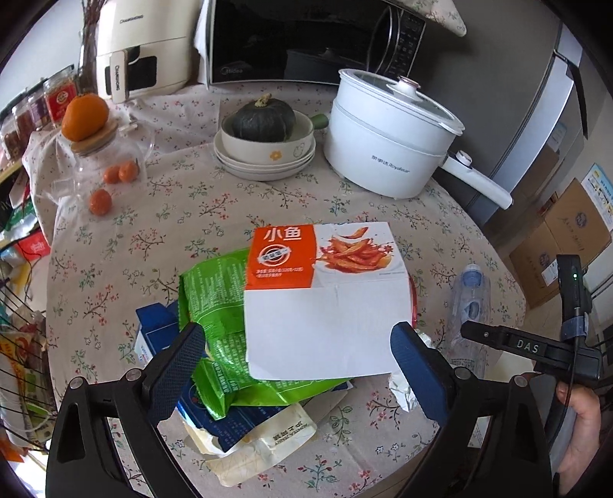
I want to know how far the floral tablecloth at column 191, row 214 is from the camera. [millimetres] I'd estimate 298 millimetres.
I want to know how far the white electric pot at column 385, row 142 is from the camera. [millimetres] I'd estimate 293 millimetres.
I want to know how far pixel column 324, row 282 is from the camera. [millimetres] I'd estimate 164 millimetres.
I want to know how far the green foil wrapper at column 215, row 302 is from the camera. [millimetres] I'd estimate 173 millimetres.
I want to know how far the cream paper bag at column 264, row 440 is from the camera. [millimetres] I'd estimate 138 millimetres.
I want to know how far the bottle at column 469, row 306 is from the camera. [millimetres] I'd estimate 251 millimetres.
